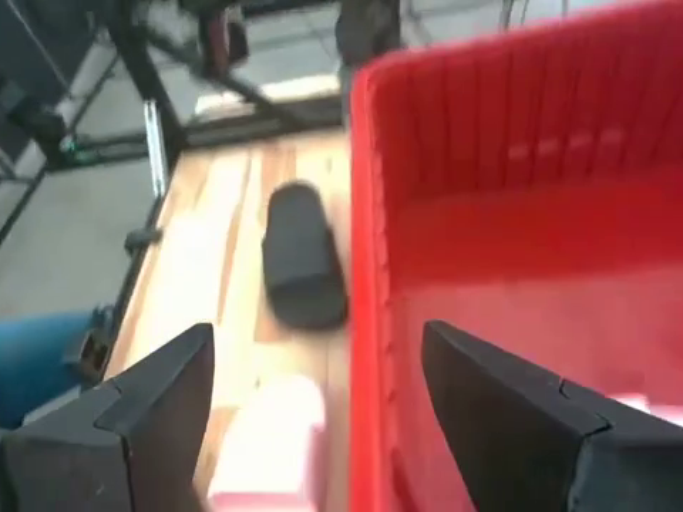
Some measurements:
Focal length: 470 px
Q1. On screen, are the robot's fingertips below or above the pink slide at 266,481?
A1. The robot's fingertips appear above the pink slide at 266,481 in the picture.

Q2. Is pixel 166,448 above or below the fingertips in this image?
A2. In the image, pixel 166,448 is below the fingertips.

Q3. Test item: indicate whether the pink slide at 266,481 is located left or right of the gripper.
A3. Left, no doubt.

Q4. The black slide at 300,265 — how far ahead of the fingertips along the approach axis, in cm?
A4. Around 39.9 cm forward.

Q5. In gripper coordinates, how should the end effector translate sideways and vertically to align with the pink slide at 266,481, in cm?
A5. To line the gripper up with the pink slide at 266,481 in its own frame, it should move 1.9 cm left and 25.4 cm down.

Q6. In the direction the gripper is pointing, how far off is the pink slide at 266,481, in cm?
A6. It's 20.1 cm.

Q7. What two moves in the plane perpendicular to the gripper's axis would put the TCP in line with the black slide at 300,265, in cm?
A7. Move the gripper 1.7 cm right and 13.7 cm down.

